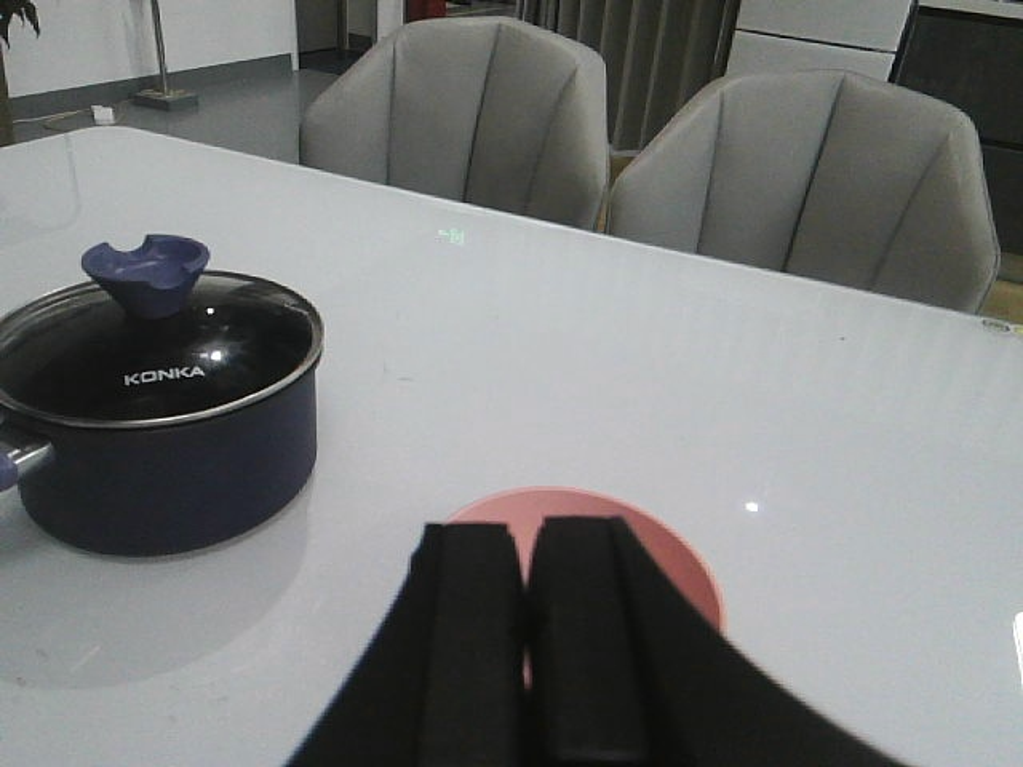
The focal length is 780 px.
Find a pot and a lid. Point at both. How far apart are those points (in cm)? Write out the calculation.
Pot: at (157, 406), depth ≈ 37.5 cm
Lid: at (87, 360), depth ≈ 40.7 cm
Gap in the image plane ≈ 5.5 cm
Depth gap = 40.7 - 37.5 = 3.2 cm
Total distance = √(gap in the image plane² + depth gap²) = √(5.5² + 3.2²) = 6.4 cm
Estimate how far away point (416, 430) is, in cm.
53.7
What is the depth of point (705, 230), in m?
1.107
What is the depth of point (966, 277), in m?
0.913
